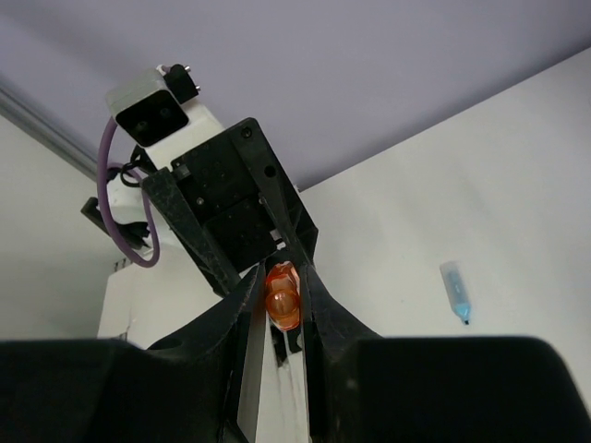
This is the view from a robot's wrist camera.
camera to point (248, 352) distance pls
3.3 in
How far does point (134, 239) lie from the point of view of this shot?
22.3 in
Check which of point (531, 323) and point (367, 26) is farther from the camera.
point (367, 26)
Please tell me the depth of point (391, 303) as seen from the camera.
23.9 in
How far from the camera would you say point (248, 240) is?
10.6 in
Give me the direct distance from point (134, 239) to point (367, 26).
20.4 in
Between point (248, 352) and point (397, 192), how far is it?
26.4 in
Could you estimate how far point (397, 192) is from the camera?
28.2 in
